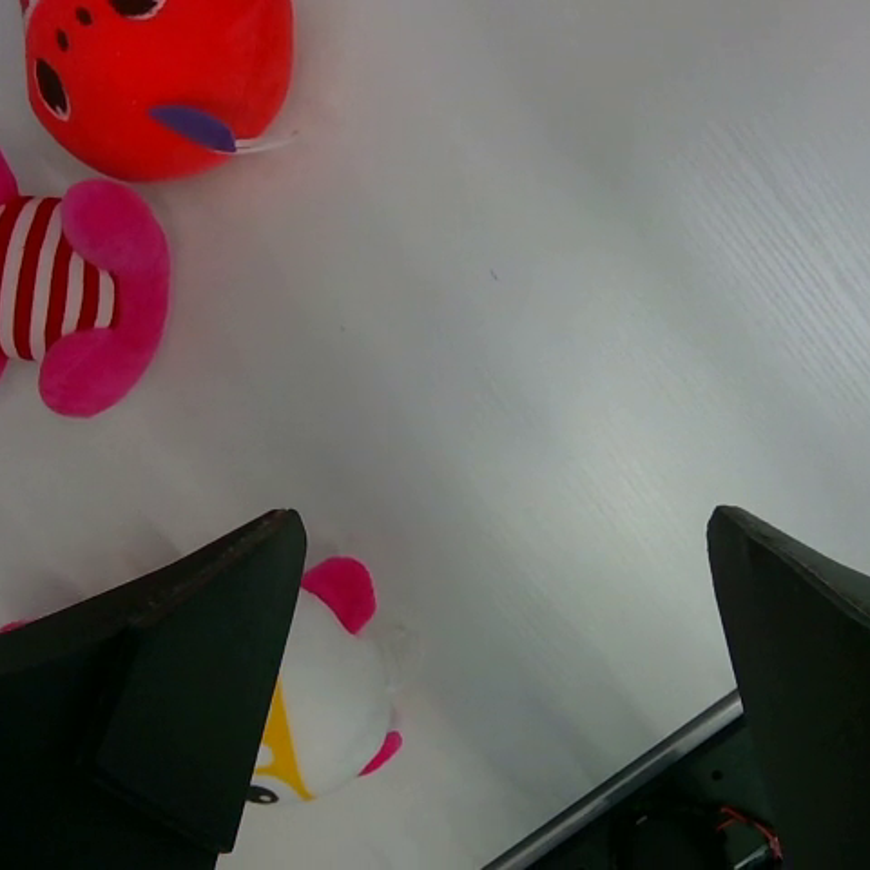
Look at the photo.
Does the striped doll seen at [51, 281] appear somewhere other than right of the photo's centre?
Yes
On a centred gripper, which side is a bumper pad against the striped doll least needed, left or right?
Right
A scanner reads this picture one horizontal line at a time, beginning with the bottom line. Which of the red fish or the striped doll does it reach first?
The striped doll
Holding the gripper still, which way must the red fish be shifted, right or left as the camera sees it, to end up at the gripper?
Right
